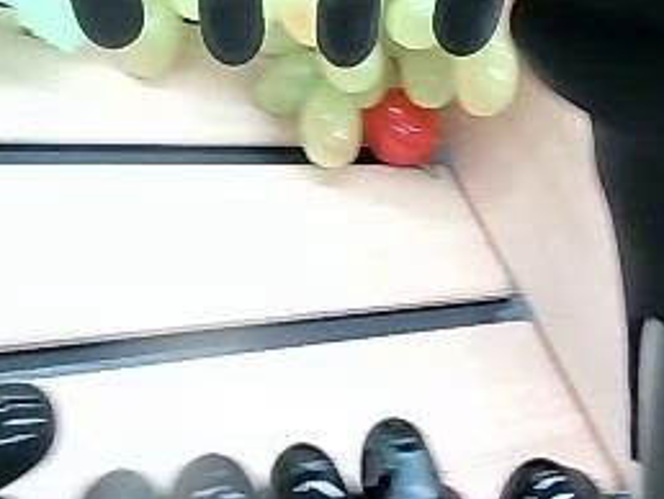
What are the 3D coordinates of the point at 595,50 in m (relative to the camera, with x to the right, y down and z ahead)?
(0.020, -0.015, 0.061)

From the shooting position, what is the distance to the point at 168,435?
0.23 m

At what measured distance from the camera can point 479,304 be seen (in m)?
0.30

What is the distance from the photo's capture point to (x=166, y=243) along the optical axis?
0.877 feet

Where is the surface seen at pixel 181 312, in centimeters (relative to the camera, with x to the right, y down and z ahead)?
(-4.8, 2.0, 25.4)

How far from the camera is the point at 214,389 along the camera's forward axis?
24.3 cm

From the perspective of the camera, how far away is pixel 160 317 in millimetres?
250

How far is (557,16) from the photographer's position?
64 mm

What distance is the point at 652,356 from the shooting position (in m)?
0.08

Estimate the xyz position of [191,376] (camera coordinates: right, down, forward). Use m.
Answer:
(-0.043, 0.039, 0.242)

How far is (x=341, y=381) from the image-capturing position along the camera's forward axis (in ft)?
0.85

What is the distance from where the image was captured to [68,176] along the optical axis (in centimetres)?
26.6
